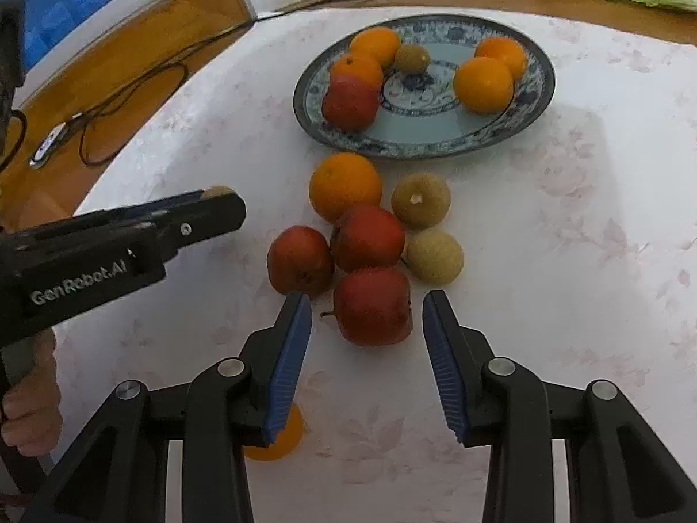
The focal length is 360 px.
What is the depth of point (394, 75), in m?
0.25
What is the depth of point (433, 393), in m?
0.12
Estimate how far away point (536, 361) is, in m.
0.12
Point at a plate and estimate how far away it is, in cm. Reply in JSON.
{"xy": [420, 119], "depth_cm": 21.1}
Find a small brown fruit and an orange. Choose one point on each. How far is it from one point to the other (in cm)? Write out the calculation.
Small brown fruit: pixel (420, 200), depth ≈ 15.4 cm
Orange: pixel (347, 179), depth ≈ 16.1 cm
Gap across the image ≈ 3.4 cm
Depth gap = 16.1 - 15.4 = 0.7 cm
Distance = sqrt(gap across the image^2 + depth gap^2) = sqrt(3.4^2 + 0.7^2) = 3.5 cm
